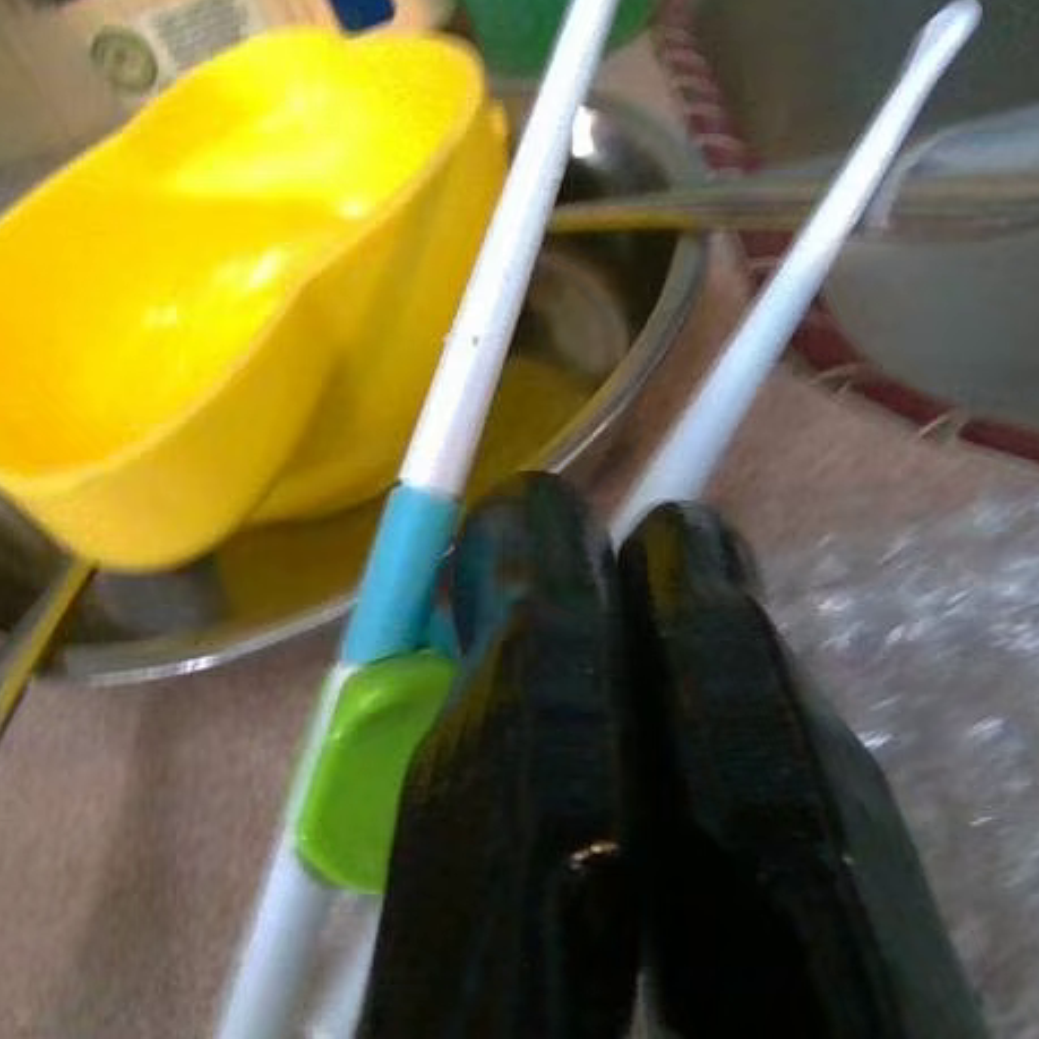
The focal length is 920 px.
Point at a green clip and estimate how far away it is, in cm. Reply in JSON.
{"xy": [390, 700], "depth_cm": 9.4}
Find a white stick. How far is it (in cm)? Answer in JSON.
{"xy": [827, 229], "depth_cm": 15.4}
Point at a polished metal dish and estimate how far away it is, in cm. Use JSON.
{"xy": [612, 297], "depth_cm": 17.7}
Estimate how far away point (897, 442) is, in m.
0.150
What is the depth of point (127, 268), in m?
0.187
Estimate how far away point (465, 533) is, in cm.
9.6
